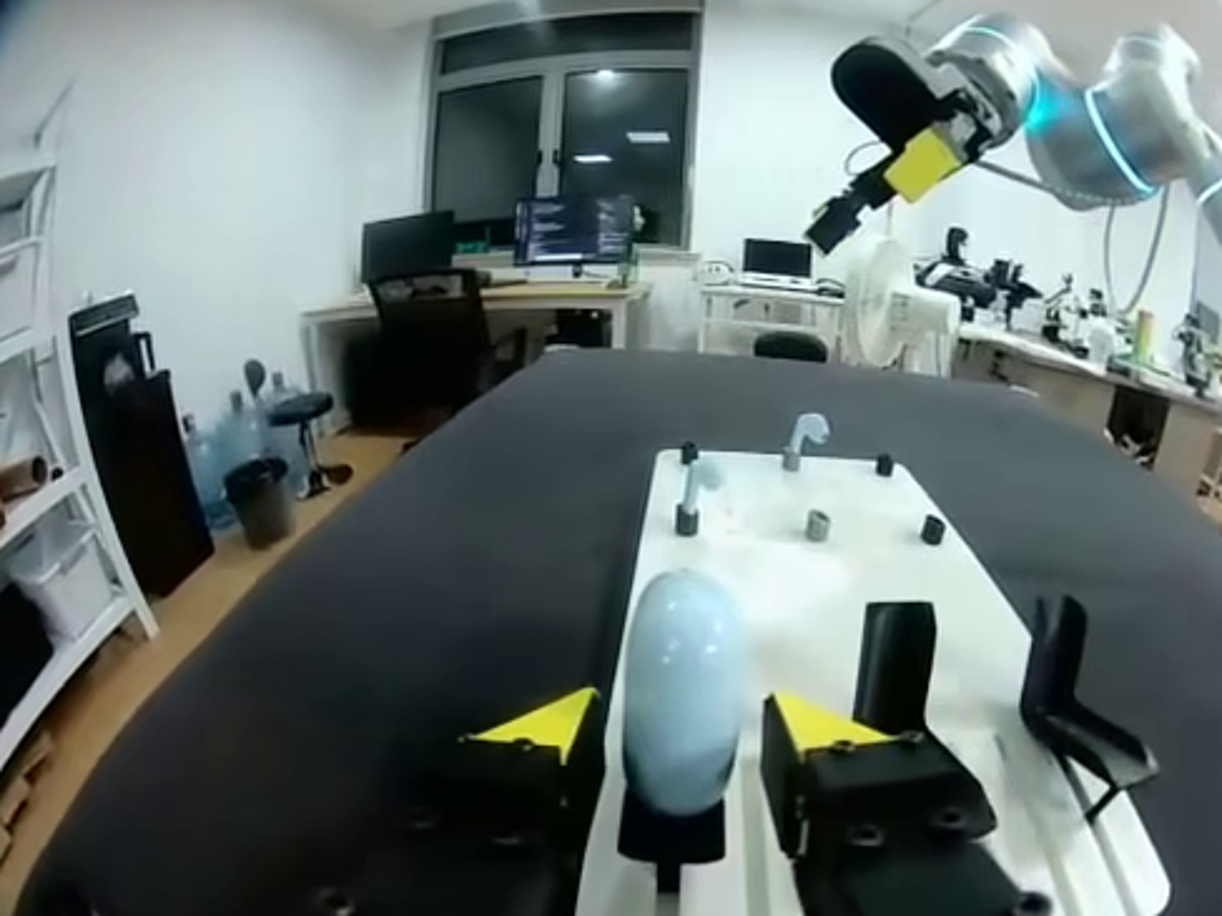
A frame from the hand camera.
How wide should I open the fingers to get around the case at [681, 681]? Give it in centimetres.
2.4 centimetres
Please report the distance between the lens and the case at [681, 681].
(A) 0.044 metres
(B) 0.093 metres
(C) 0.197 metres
B
